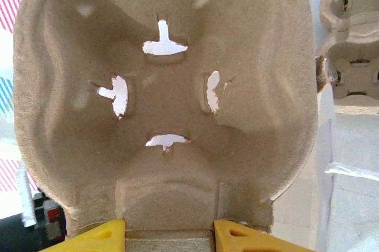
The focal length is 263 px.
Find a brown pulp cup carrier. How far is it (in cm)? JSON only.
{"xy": [163, 96], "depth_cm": 13.2}
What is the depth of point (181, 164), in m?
0.10
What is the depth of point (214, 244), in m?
0.08
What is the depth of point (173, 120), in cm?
13.1
